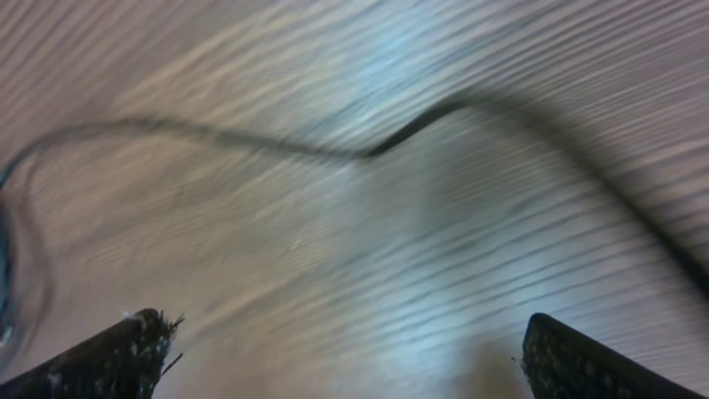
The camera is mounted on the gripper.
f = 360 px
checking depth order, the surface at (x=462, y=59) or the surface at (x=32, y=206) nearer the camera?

The surface at (x=462, y=59)

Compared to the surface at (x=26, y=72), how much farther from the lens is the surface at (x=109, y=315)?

5 centimeters

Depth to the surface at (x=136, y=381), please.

8 centimeters

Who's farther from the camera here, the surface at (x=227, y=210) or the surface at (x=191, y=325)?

The surface at (x=191, y=325)

